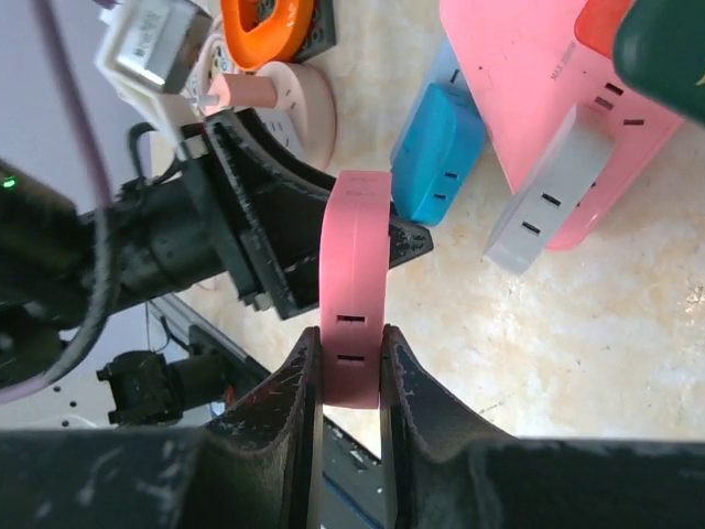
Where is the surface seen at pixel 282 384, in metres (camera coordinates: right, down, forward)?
(-0.014, 0.024, 0.096)

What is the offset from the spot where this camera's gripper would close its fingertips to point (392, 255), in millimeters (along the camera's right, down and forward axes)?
(20, -26, 97)

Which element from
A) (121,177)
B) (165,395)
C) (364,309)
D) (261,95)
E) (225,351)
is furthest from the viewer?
(121,177)

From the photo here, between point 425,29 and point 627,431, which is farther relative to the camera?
point 425,29

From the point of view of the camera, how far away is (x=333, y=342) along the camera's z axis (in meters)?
0.123

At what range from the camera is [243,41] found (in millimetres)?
423

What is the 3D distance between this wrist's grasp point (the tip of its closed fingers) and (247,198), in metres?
0.093

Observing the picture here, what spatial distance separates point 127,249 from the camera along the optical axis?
9.39 inches

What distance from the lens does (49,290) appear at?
219mm

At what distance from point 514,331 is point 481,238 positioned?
0.197 feet

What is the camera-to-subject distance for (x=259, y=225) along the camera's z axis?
21.6 centimetres

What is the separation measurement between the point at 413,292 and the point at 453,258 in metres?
0.046

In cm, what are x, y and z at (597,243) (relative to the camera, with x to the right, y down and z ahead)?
(12.6, -1.1, 24.0)

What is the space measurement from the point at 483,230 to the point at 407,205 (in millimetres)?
71

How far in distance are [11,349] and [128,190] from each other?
0.324 ft

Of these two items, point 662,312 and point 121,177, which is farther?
point 121,177

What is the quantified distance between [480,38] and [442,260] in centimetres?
15.0

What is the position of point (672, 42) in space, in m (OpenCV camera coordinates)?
(0.057, -0.040, 0.082)

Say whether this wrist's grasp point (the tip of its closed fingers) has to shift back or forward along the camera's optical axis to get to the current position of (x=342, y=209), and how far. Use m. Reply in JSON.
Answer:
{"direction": "back", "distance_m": 0.030}

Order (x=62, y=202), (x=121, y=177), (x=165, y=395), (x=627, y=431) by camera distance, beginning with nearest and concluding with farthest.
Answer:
(x=62, y=202) < (x=627, y=431) < (x=165, y=395) < (x=121, y=177)

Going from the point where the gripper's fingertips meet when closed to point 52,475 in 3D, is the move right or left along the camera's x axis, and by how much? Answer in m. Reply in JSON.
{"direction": "left", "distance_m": 0.022}

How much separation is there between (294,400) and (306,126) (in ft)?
1.023

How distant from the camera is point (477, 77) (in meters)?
0.214

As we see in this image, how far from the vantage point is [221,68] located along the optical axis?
511 millimetres

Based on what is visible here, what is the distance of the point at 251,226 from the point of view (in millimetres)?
216

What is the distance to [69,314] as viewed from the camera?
24.0 centimetres
